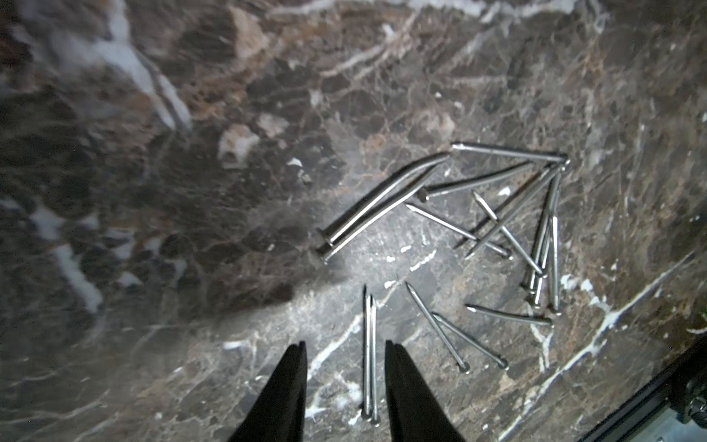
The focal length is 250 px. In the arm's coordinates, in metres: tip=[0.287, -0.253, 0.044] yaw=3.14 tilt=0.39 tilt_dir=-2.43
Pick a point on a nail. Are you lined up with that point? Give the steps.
Nail: at (462, 364)
Spot straight below the gripper: (329, 311)
Error right in the picture: about 0.083 m
Error up in the picture: about -0.049 m
Picture right, in the arm's axes = (cos(yaw), sin(yaw)) = (cos(3.14), sin(3.14)) = (-1.000, 0.002)
Picture up, in the arm's axes = (-sin(yaw), cos(yaw)) = (-0.002, -1.000)
Move = error right * picture right + error up * picture up = 0.083 * (-1.000, 0.002) + (-0.049) * (-0.002, -1.000) = (-0.083, 0.049) m
Goal = tip + move = (0.287, -0.253) + (-0.083, 0.049) = (0.204, -0.204) m
Length of the move = sqrt((-0.083)^2 + 0.049^2) = 0.096 m
Lined up (within 0.02 m)? 0.096 >= 0.02, so no
